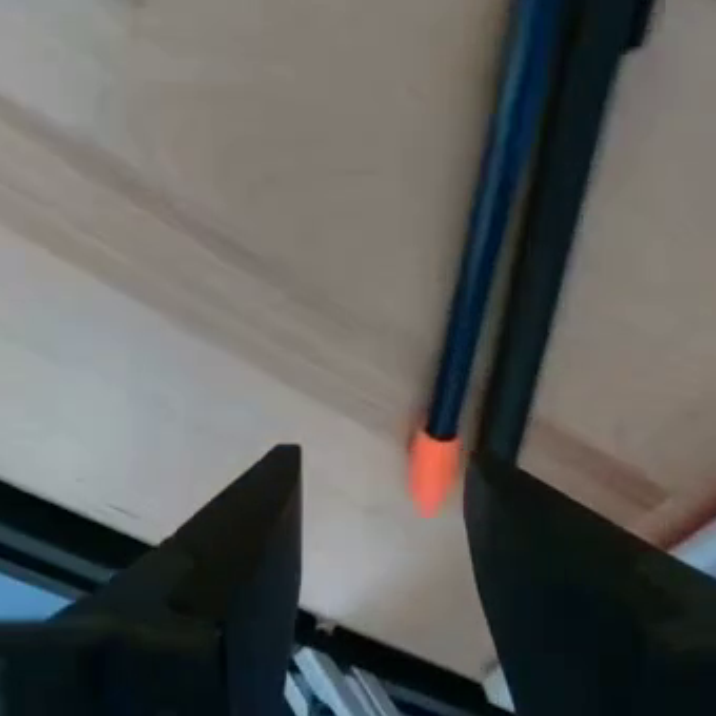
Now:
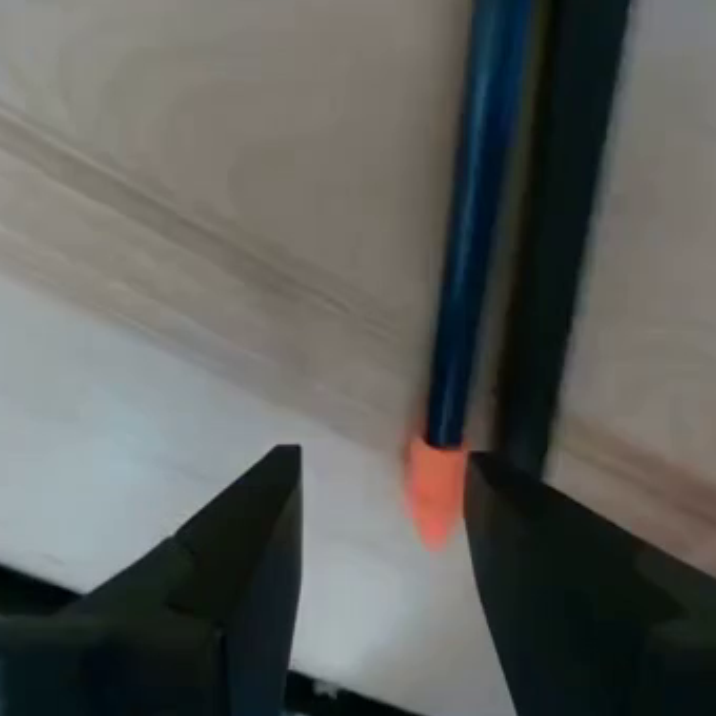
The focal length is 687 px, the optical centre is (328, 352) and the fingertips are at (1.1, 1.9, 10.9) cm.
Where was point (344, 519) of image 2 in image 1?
[348, 486]
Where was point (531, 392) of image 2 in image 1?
[510, 400]
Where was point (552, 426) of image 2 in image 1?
[526, 426]
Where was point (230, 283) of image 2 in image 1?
[269, 296]
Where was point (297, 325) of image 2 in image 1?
[323, 333]
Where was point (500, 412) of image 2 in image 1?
[484, 413]
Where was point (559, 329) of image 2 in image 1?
[535, 354]
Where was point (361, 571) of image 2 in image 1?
[361, 529]
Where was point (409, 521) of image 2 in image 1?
[408, 495]
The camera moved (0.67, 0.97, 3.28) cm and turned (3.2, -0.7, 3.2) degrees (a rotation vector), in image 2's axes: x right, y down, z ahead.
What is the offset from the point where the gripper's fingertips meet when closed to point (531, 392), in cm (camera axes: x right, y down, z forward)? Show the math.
Match in image 1: (510, 400)
Lens distortion: small
Without the rotation = (510, 400) rotated by (-3.2, 0.7, -3.2) degrees = (523, 428)
Shift in y = 428 - 392 = 36 px
Pixels from centre = 428 - 352 = 76 px
Depth = (focal length · move down - pixels from centre · move ahead) / shift = (687 · 0.97 - 76 · 3.28) / 36 = (666.39 - 249.28) / 36 = 417.11 / 36 = 11.6 cm
Right of the camera = (x - centre x) · depth / focal length = (531 - 328) · 11.6 / 687 = 3.4 cm
Down from the camera = (y - centre y) · depth / focal length = (392 - 352) · 11.6 / 687 = 0.7 cm
Offset = (right, down, depth) - fingertips = (3.4, 0.7, 11.6) - (1.1, 1.9, 10.9) = (2.3, -1.2, 0.7) cm
Between the fingers? maybe
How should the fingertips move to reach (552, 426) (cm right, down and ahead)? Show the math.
Match in image 1: (526, 426)
Lens distortion: small
Without the rotation = (526, 426) rotated by (-3.2, 0.7, -3.2) degrees = (542, 454)
Shift in y = 454 - 426 = 28 px
Pixels from centre = 454 - 352 = 102 px
Depth = (focal length · move down - pixels from centre · move ahead) / shift = (687 · 0.97 - 102 · 3.28) / 28 = (666.39 - 334.56) / 28 = 331.83 / 28 = 11.9 cm
Right of the camera = (x - centre x) · depth / focal length = (552 - 328) · 11.9 / 687 = 3.9 cm
Down from the camera = (y - centre y) · depth / focal length = (426 - 352) · 11.9 / 687 = 1.3 cm
Offset = (right, down, depth) - fingertips = (3.9, 1.3, 11.9) - (1.1, 1.9, 10.9) = (2.8, -0.6, 1.0) cm
Between the fingers? maybe
